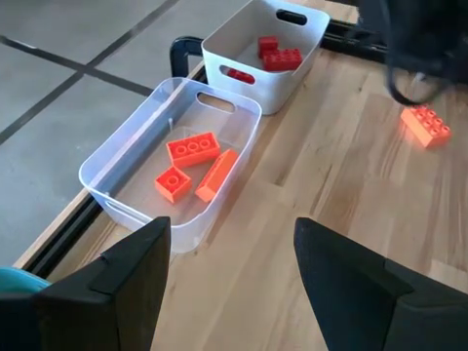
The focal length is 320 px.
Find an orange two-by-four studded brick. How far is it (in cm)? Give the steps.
Pixel: (425, 125)
Endpoints: (410, 107), (442, 143)
Span in pixels = √((442 − 410)² + (143 − 107)²) = 48 px
Actual span ≈ 6.7 cm
Depth = focal length × actual span ÷ span in pixels = 320 × 6.7 ÷ 48 = 44.7 cm
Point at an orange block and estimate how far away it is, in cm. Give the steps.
Pixel: (213, 180)
Endpoints: (201, 198), (233, 150)
Span in pixels = √((233 − 201)² + (198 − 150)²) = 58 px
Actual span ≈ 7.5 cm
Depth = focal length × actual span ÷ span in pixels = 320 × 7.5 ÷ 58 = 41.4 cm
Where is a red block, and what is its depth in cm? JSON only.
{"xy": [282, 61], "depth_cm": 53.3}
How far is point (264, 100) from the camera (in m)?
0.459
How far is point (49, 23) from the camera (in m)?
2.299
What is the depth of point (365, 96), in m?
0.508
